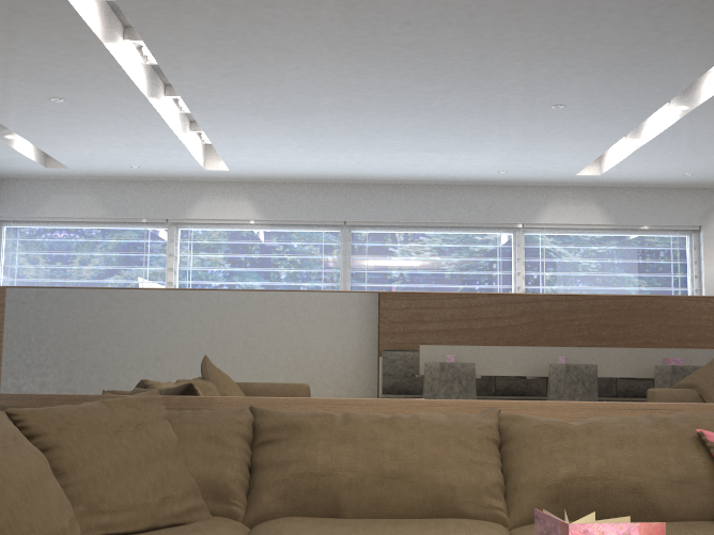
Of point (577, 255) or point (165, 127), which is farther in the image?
point (577, 255)

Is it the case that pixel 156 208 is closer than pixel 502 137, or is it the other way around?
pixel 502 137

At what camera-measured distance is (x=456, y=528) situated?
7.65 ft

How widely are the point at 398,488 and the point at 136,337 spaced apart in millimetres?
937

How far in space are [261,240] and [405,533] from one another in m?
7.30

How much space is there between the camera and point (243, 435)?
8.44 ft

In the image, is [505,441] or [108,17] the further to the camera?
[108,17]

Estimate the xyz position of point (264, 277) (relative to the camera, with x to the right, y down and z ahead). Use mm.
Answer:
(-931, 94, 9516)

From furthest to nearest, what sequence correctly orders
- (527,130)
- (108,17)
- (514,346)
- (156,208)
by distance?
(156,208), (527,130), (108,17), (514,346)

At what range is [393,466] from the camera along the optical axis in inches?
97.4

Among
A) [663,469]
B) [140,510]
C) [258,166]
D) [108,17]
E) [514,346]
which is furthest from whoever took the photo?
[258,166]

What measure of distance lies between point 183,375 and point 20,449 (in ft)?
3.15

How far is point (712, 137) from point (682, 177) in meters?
1.72

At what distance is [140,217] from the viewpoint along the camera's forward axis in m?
9.40

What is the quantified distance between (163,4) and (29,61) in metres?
1.36

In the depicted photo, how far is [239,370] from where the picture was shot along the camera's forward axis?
2.85 metres

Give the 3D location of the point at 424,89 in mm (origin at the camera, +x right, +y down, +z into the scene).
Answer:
(435, -1145, 6014)

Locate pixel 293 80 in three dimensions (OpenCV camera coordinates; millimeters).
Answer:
(-397, -1169, 5855)

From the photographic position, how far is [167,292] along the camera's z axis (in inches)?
113

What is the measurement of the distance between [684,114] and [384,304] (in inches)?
177

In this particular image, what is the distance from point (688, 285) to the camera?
31.3 ft

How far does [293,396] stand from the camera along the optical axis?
284 cm

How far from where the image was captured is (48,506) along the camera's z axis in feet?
5.98
